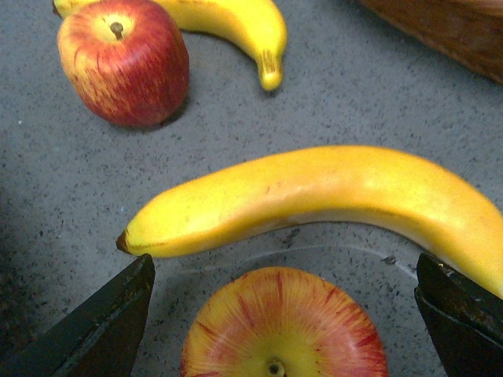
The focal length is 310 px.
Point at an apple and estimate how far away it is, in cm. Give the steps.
Pixel: (124, 55)
Edges: (61, 63), (188, 63)
Size in pixels = 188 − 61 = 127 px
Physical size ≈ 6.6 cm
Distance = focal length × physical size ÷ size in pixels = 310 × 6.6 ÷ 127 = 16.1 cm
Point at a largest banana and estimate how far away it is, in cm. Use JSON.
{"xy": [390, 188], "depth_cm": 14.4}
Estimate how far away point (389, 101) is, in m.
0.214
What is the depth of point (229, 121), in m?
0.209
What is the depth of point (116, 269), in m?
0.165
